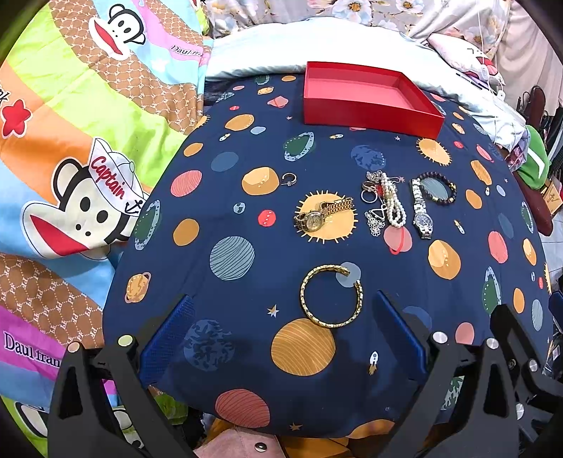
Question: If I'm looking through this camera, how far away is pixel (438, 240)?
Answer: approx. 205 mm

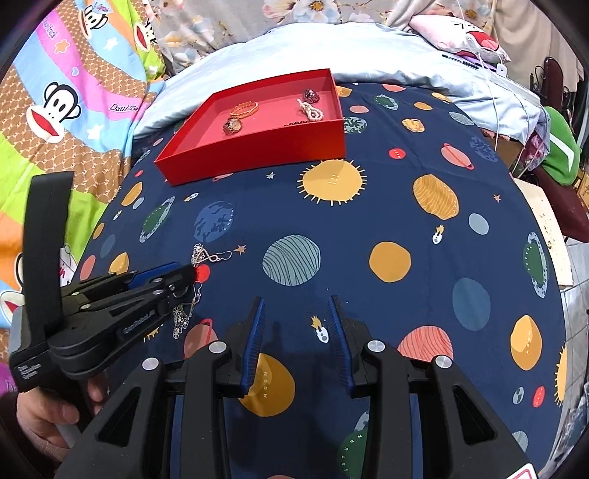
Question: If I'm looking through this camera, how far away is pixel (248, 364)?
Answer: approx. 74 mm

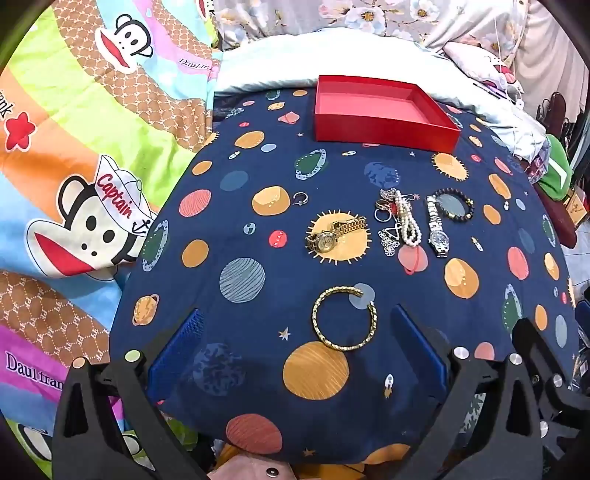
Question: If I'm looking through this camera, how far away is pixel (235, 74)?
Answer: approx. 511 mm

